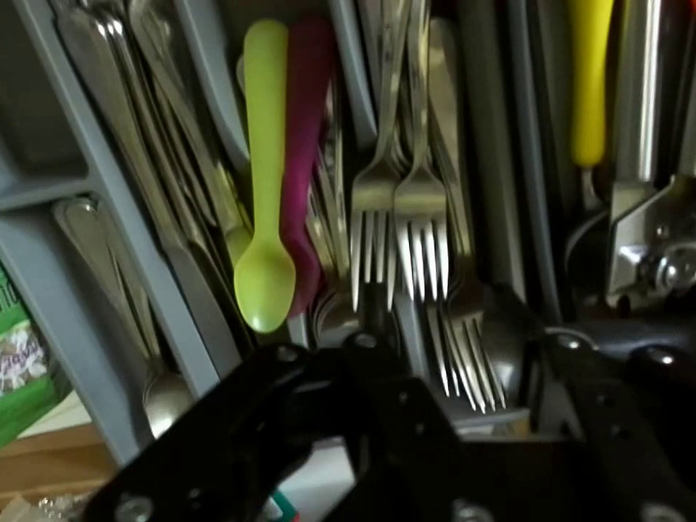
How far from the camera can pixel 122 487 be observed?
8.1 cm

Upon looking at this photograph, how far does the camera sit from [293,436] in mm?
118

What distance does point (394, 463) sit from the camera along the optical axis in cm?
8.1

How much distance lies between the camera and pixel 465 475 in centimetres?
7.6

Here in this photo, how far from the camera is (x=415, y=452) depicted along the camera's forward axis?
3.27 inches

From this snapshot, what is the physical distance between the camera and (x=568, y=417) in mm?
101

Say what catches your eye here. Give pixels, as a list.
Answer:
- lime spoon [265,268]
- grey cutlery tray [25,239]

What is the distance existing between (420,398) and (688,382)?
59mm

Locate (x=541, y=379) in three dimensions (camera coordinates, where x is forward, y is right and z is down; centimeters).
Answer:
(12.6, 4.5, 2.8)

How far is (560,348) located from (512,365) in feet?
0.071

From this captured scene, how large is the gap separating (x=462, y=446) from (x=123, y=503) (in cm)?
5.2

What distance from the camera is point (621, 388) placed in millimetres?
103

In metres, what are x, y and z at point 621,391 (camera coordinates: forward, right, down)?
(0.101, 0.052, 0.025)

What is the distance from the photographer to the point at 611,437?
88mm
